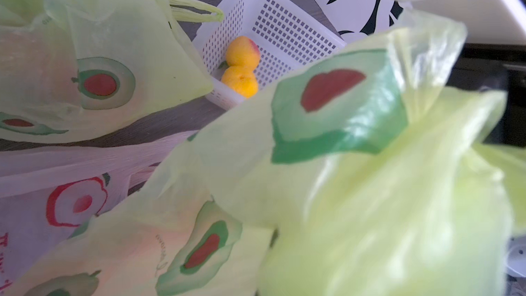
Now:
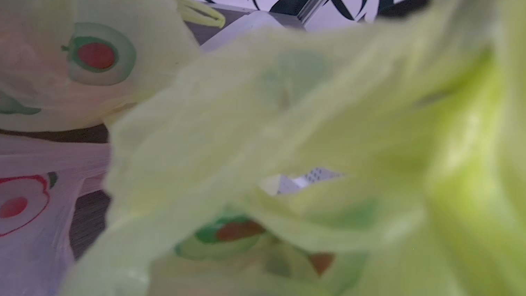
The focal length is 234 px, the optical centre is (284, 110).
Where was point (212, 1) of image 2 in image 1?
out of view
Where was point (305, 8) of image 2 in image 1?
out of view
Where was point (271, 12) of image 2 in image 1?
out of view
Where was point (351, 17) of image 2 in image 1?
out of view
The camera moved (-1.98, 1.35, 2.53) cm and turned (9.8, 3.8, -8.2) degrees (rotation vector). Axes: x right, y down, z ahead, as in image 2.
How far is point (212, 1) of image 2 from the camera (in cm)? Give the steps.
Same point in image 1: out of view, so can't triangulate
Estimated depth ≈ 58.2 cm
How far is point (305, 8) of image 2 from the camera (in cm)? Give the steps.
Same point in image 1: out of view, so can't triangulate
Estimated depth ≈ 79.8 cm
